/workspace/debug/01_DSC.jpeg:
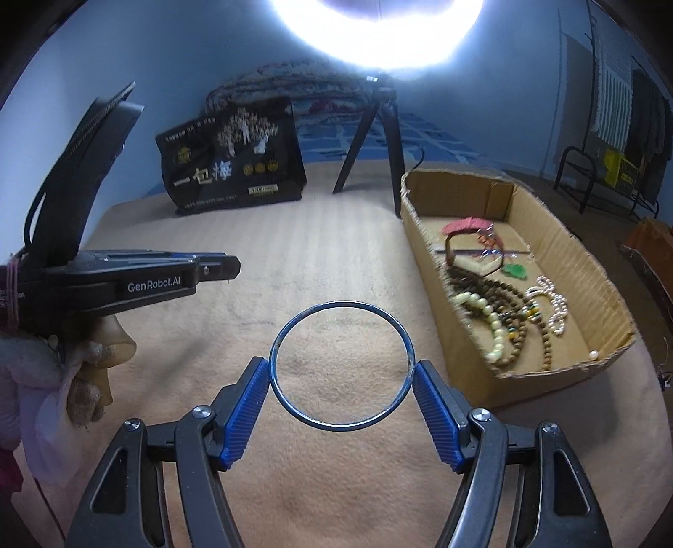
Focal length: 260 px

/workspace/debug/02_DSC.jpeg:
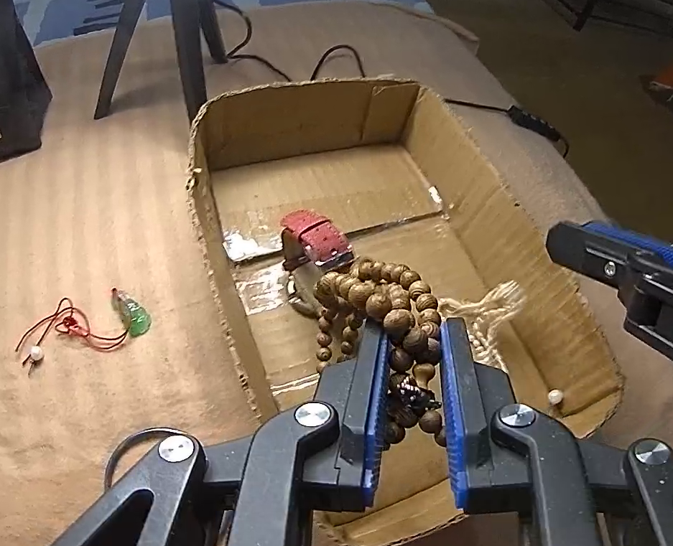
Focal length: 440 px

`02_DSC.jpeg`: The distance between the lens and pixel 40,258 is 9.9 inches.
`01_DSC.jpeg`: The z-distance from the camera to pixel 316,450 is 5.5 inches.
